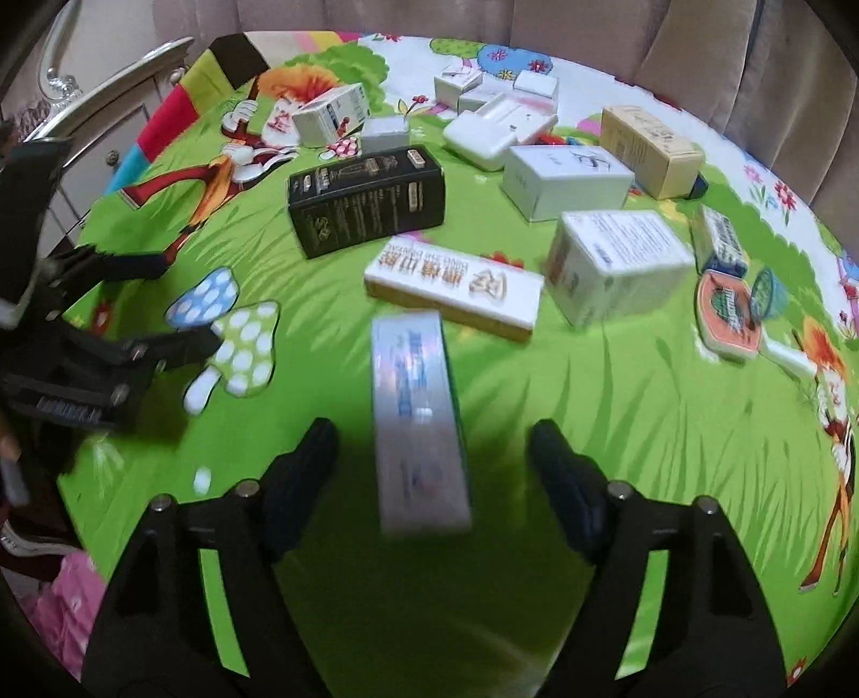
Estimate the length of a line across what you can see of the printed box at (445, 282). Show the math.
Real span ~ 7.7 cm
Edge pixels: (374, 260), (537, 310)
Span in the image = sqrt((537 - 374)**2 + (310 - 260)**2) = 170 px
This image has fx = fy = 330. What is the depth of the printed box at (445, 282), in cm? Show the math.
Distance from the camera = focal length * real span / span in the image = 330 * 7.7 / 170 = 14.9 cm
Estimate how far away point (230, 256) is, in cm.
17.9
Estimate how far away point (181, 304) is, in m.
0.16
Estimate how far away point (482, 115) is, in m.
0.24
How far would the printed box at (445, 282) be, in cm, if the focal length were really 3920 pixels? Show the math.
Distance from the camera = focal length * real span / span in the image = 3920 * 7.7 / 170 = 177.6 cm
